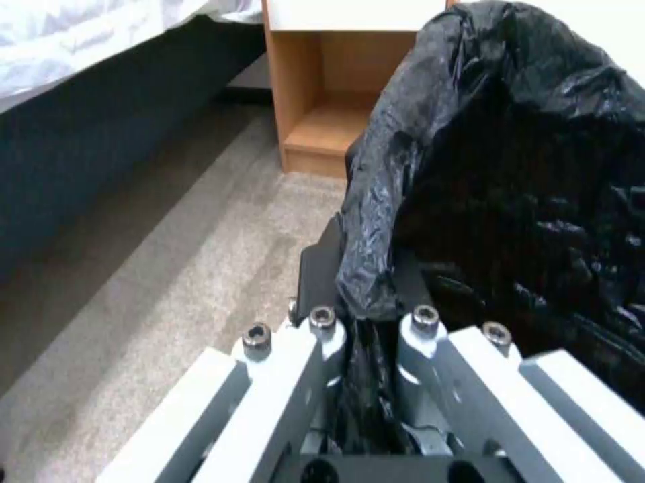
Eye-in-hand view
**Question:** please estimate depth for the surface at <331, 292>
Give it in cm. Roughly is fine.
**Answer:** 11

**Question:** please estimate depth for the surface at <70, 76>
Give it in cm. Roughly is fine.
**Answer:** 44

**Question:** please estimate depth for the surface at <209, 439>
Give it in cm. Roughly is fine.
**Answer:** 7

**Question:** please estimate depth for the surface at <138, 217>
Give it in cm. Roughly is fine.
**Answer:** 83

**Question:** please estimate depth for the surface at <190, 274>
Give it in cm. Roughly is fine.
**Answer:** 69

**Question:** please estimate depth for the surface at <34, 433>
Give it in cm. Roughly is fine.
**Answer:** 49

